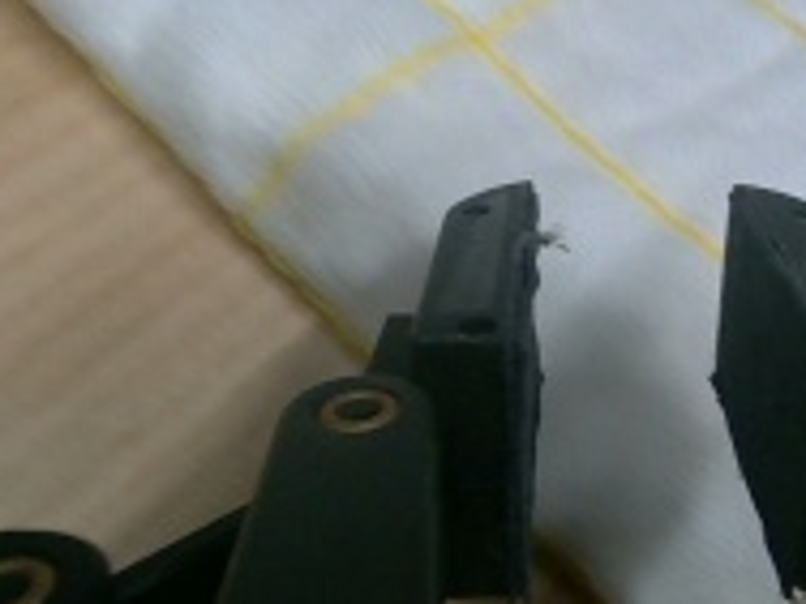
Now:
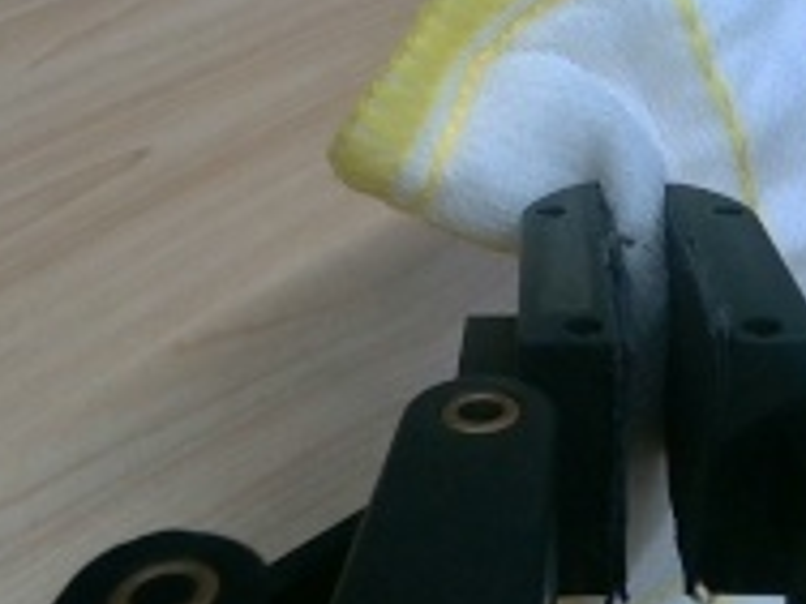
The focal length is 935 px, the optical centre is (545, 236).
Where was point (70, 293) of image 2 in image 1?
out of view
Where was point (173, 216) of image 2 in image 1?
out of view
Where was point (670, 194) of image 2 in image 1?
moved
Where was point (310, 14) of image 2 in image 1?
out of view
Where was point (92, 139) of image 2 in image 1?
out of view
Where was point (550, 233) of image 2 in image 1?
on the gripper
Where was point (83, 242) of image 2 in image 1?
out of view
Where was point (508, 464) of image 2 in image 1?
on the gripper
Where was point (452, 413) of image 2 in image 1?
on the gripper
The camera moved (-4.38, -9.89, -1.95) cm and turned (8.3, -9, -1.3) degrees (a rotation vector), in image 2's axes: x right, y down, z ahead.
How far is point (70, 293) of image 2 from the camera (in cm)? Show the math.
Match in image 1: out of view, so can't triangulate
Depth: about 21.0 cm
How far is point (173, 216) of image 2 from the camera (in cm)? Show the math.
Match in image 1: out of view, so can't triangulate
Depth: about 22.7 cm
